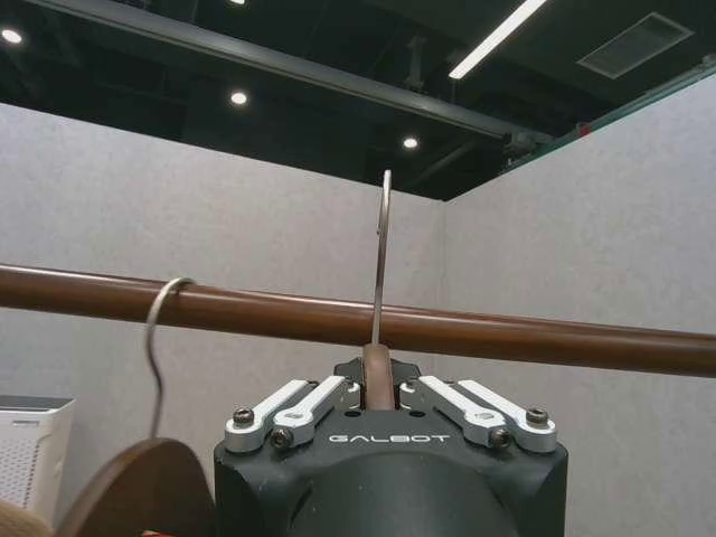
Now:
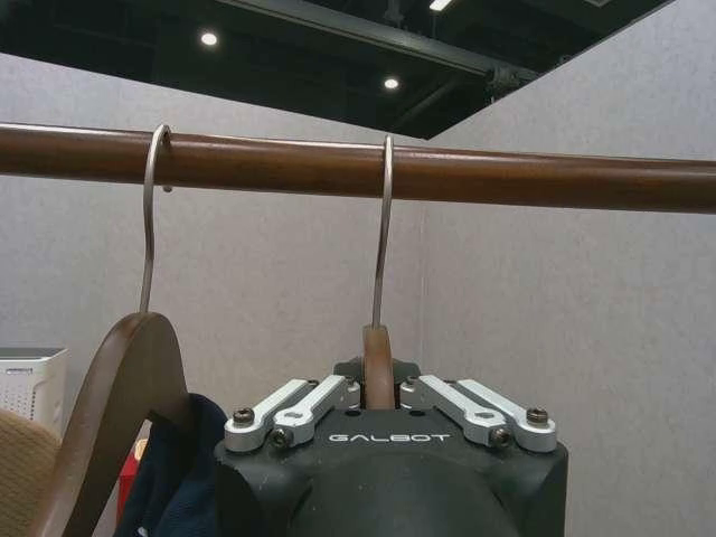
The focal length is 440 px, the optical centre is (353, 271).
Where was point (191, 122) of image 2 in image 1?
[216, 179]
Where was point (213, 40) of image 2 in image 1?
[242, 99]
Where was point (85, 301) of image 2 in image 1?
[98, 351]
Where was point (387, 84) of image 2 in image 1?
[406, 144]
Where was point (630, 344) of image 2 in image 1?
[657, 427]
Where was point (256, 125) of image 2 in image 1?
[278, 184]
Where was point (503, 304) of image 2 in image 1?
[521, 373]
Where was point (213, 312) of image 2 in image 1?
[223, 367]
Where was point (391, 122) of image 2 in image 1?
[409, 179]
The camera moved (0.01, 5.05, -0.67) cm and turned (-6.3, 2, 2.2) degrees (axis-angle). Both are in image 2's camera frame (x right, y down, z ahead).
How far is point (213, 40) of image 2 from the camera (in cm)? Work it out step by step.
Match in image 1: (242, 99)
Lens distortion: small
With the camera's turn undone = (242, 99) rotated by (6.3, -2, -2.2) degrees = (211, 43)
Shift in y = 43 - 40 = 3 px, too small to triangulate
Depth by eye: about 457.1 cm
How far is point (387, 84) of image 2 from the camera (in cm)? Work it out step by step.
Match in image 1: (406, 144)
Lens distortion: small
With the camera's turn undone = (406, 144) rotated by (6.3, -2, -2.2) degrees = (386, 88)
Shift in y = 88 - 84 = 4 px, too small to triangulate
Depth by eye: about 530.6 cm
